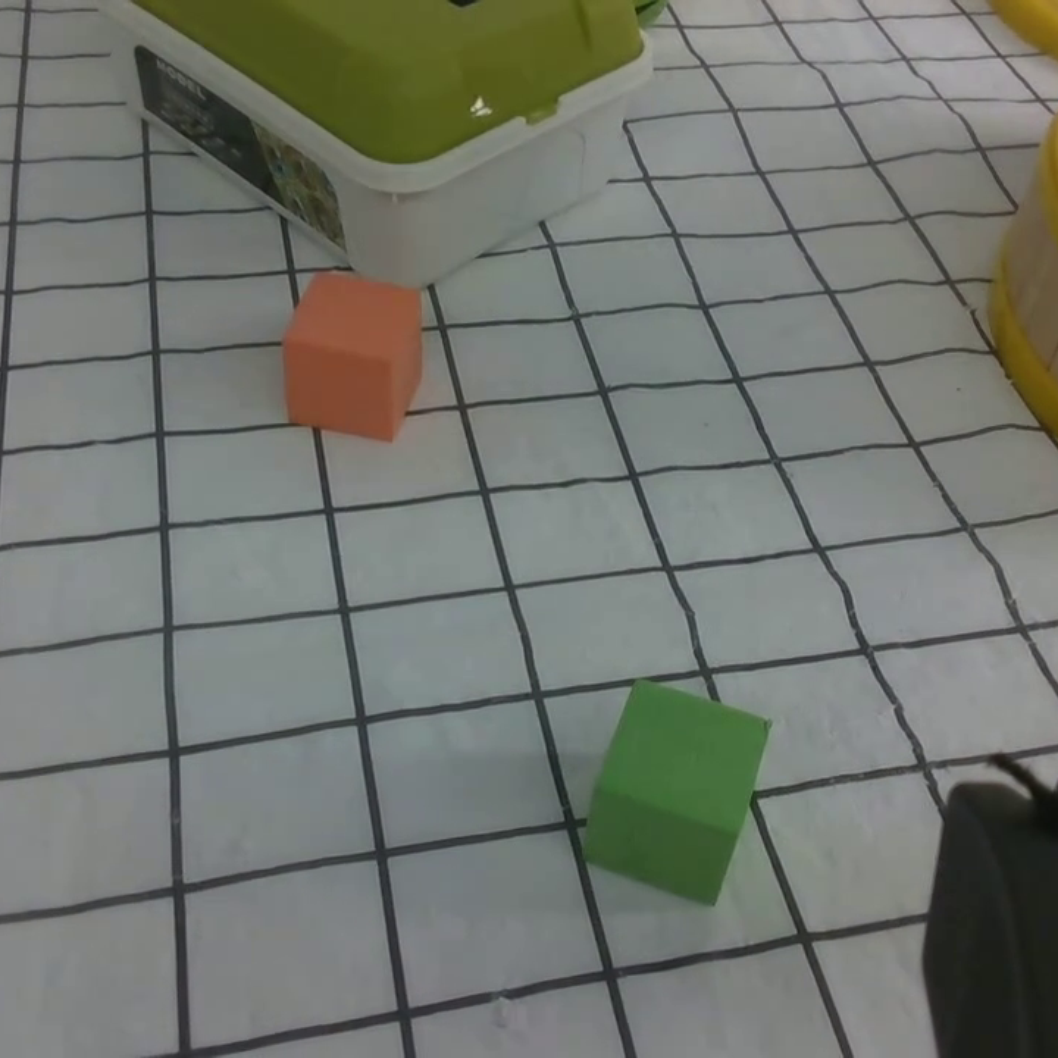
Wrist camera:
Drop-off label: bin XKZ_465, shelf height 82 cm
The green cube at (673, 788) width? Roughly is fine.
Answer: It measures about 0.03m.
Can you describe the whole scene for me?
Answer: You are looking down at a white surface covered in dark grid lines, with two coloured blocks resting on it. A white container with an olive-green top stands at the back, and something with yellow edges is partly visible on the right. A dark shape, probably part of your gripper, shows at the lower right edge.
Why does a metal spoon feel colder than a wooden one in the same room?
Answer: Metal conducts heat away from your hand faster than wood does.
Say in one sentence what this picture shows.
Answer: A green block and an orange block sit on a white surface with a dark grid, near a white box with a green lid and a yellow-edged object.
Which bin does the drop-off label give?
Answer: Bin XKZ_465
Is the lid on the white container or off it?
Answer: The lid is on the container.
